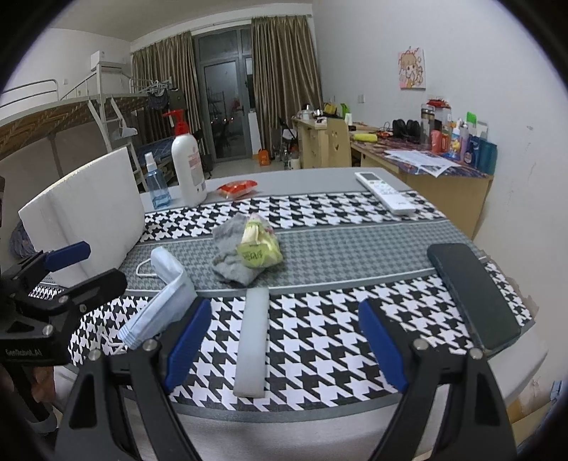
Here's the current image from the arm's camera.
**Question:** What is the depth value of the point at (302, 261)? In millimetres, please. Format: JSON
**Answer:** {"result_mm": 255}

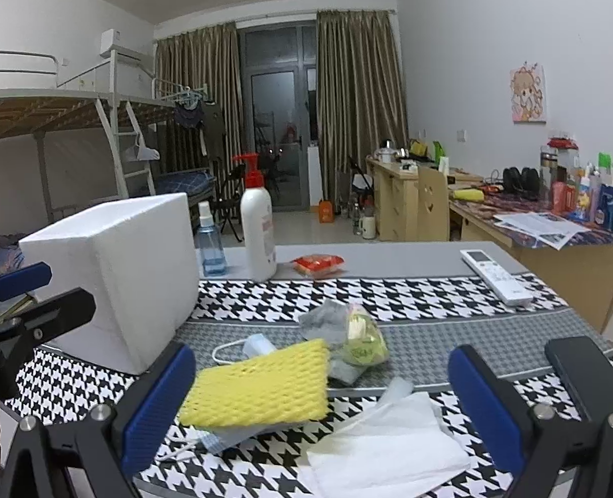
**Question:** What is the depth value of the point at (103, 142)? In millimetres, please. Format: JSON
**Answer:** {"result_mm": 2707}

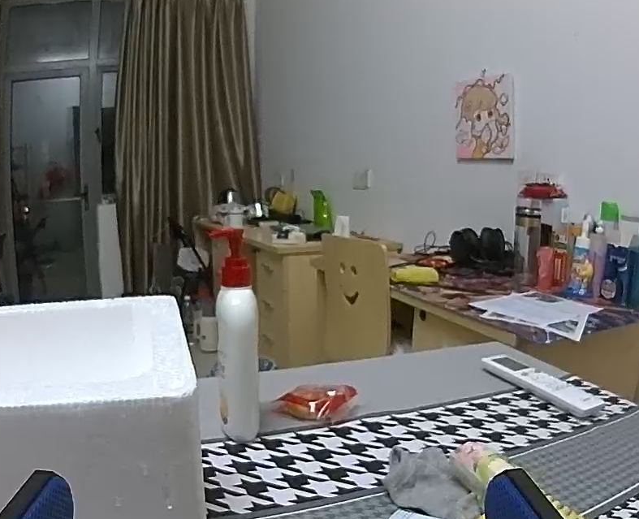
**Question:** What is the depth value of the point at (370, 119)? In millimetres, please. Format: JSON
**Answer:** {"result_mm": 2411}

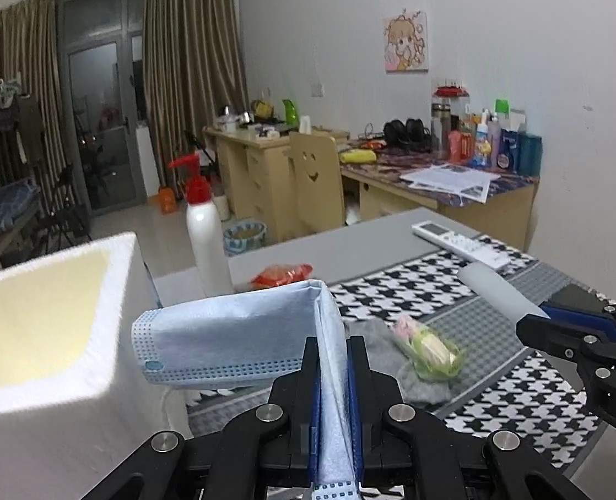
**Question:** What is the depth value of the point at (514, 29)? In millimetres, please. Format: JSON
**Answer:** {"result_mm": 869}

